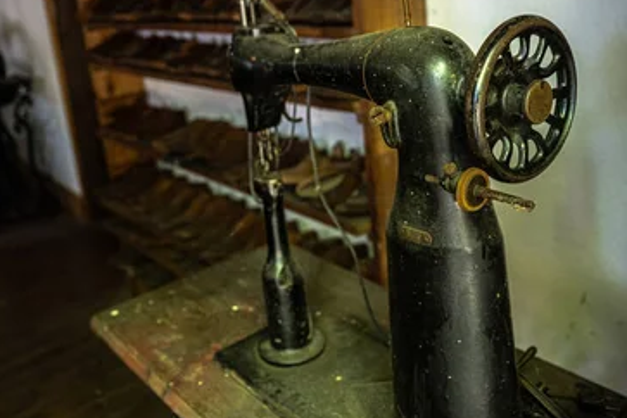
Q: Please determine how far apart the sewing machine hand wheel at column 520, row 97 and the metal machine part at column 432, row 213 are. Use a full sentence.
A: The distance of the sewing machine hand wheel at column 520, row 97 from the metal machine part at column 432, row 213 is about 13.8 cm.
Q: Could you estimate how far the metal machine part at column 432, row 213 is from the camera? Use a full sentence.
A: The distance from the camera to the metal machine part at column 432, row 213 is 81.7 cm.
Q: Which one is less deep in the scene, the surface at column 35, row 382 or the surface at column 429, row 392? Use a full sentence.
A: Of the surface at column 35, row 382 and the surface at column 429, row 392, the shallower in depth is the surface at column 429, row 392.
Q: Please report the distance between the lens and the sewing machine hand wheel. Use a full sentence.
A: From the viewpoint of this photo, the sewing machine hand wheel is 77.2 cm away.
